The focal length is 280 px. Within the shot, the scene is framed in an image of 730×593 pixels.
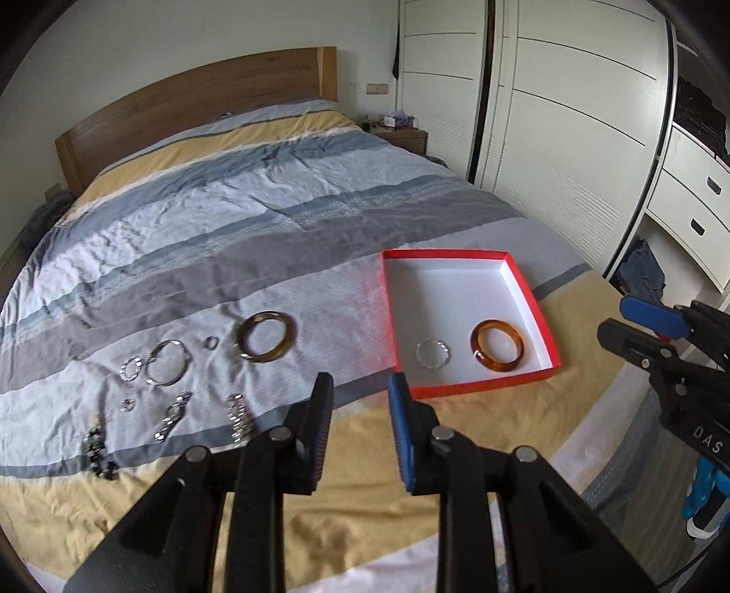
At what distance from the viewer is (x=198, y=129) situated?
3.335 feet

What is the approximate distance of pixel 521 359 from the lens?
1.011ft

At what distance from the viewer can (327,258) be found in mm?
439

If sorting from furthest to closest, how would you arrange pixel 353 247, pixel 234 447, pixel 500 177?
pixel 500 177 → pixel 353 247 → pixel 234 447

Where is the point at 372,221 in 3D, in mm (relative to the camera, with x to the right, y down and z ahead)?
(23, -164, 517)

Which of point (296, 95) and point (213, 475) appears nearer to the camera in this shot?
point (213, 475)

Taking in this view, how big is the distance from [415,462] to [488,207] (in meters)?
0.649

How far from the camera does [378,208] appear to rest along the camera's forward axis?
56.1 centimetres

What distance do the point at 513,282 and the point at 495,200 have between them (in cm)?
35.2

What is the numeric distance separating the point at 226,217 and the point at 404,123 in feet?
5.081

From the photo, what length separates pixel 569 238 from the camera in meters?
0.976

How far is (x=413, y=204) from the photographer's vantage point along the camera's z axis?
1.909ft

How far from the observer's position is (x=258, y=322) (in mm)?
353

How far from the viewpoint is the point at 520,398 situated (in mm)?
279

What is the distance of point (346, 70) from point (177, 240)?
1.686 meters

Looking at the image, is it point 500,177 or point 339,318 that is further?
point 500,177

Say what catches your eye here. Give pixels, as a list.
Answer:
- tiny ring (211, 342)
- small clear ring (432, 354)
- chain bracelet (238, 418)
- tan bangle (266, 336)
- large silver hoop (167, 363)
- amber bangle (497, 345)

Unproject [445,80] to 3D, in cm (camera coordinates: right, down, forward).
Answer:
(49.8, -132.6, 118.8)
